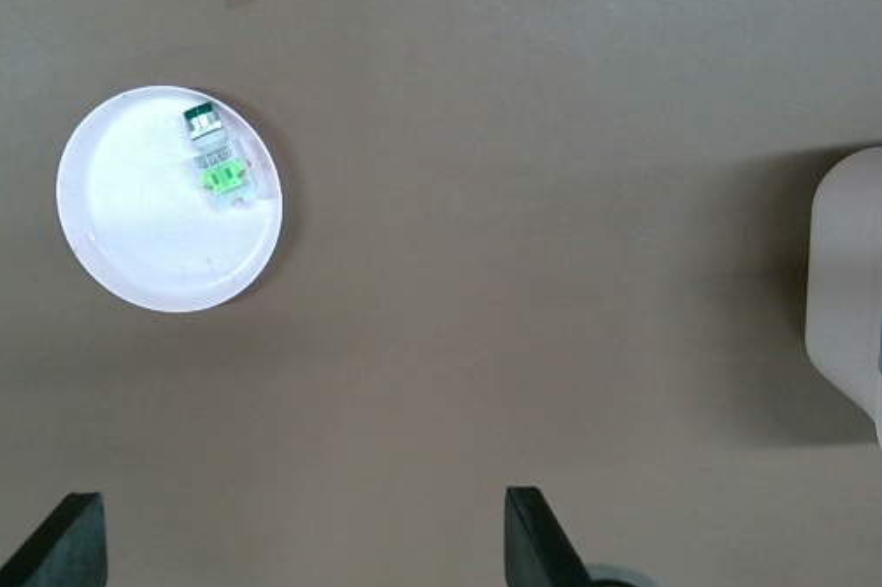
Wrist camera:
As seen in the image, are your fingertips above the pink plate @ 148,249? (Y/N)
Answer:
N.
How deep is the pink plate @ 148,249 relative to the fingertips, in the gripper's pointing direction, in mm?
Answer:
415 mm.
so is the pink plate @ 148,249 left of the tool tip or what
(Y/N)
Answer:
Y.
